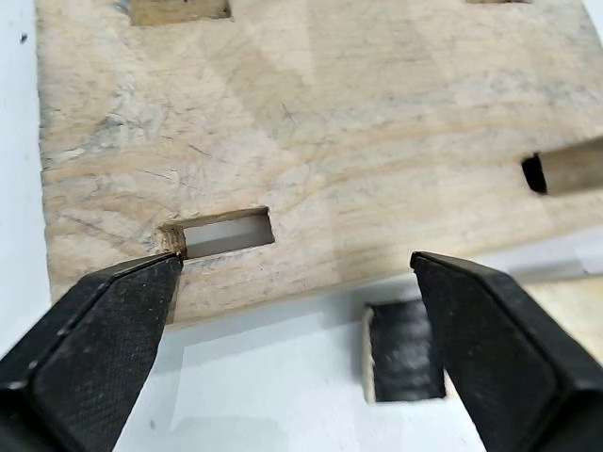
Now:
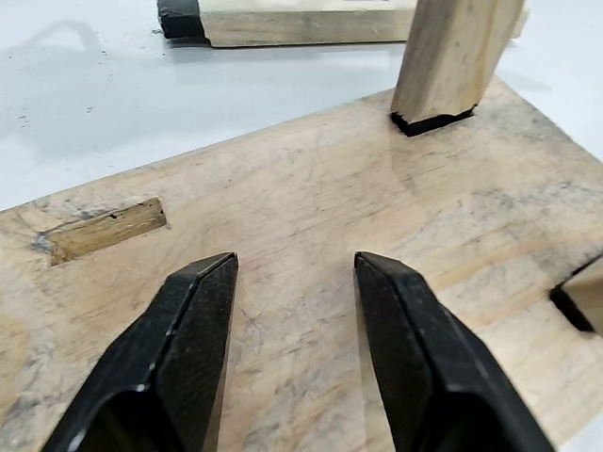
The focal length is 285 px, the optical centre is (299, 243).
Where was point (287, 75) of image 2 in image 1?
out of view
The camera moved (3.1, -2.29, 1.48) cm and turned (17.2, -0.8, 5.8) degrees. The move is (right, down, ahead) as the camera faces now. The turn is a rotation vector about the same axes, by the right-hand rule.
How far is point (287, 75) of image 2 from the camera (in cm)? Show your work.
In image 1: out of view, so can't triangulate
Depth ~ 18.4 cm
